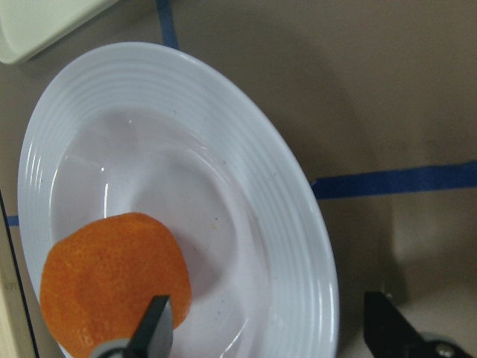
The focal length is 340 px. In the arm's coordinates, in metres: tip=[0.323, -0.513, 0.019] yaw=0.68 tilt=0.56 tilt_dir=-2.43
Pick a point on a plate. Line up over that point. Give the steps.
Plate: pixel (138, 128)
Spot straight below the gripper: (266, 306)
Gap right in the picture ≈ -0.076 m
Gap up in the picture ≈ 0.083 m
Picture right, in the arm's axes = (cos(yaw), sin(yaw)) = (cos(0.68), sin(0.68)) = (0.778, 0.629)
Picture up, in the arm's axes = (-sin(yaw), cos(yaw)) = (-0.629, 0.778)
Move = gap right * picture right + gap up * picture up = -0.076 * (0.778, 0.629) + 0.083 * (-0.629, 0.778) = (-0.111, 0.017) m
Target = tip + move = (0.323, -0.513) + (-0.111, 0.017) = (0.212, -0.496) m
Distance to move = sqrt((-0.111)^2 + 0.017^2) = 0.112 m
Lined up already (within 0.02 m)? 0.112 >= 0.02, so no
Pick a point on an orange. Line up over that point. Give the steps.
Orange: pixel (103, 275)
Spot straight below the gripper: (266, 306)
Gap right in the picture ≈ -0.061 m
Gap up in the picture ≈ 0.017 m
Picture right, in the arm's axes = (cos(yaw), sin(yaw)) = (cos(0.68), sin(0.68)) = (0.778, 0.629)
Picture up, in the arm's axes = (-sin(yaw), cos(yaw)) = (-0.629, 0.778)
Move = gap right * picture right + gap up * picture up = -0.061 * (0.778, 0.629) + 0.017 * (-0.629, 0.778) = (-0.058, -0.025) m
Target = tip + move = (0.323, -0.513) + (-0.058, -0.025) = (0.265, -0.538) m
Distance to move = sqrt((-0.058)^2 + (-0.025)^2) = 0.063 m
Lined up already (within 0.02 m)? 0.063 >= 0.02, so no
